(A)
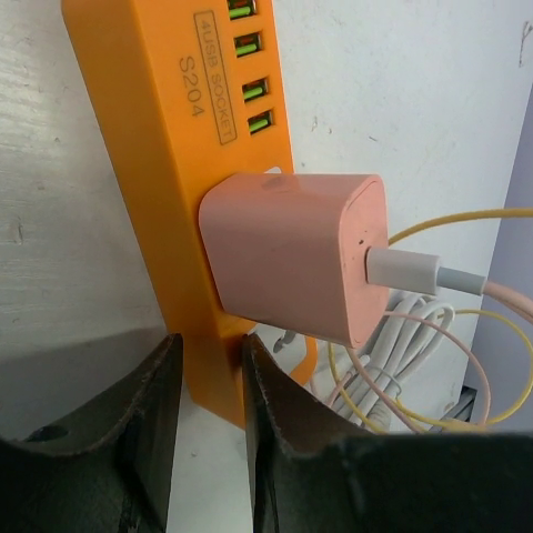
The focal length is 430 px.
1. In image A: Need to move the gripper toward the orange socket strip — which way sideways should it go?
left
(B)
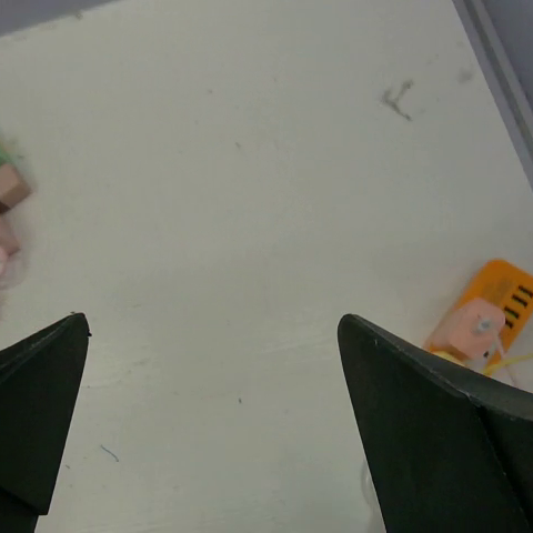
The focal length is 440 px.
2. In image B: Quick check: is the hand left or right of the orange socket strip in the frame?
left
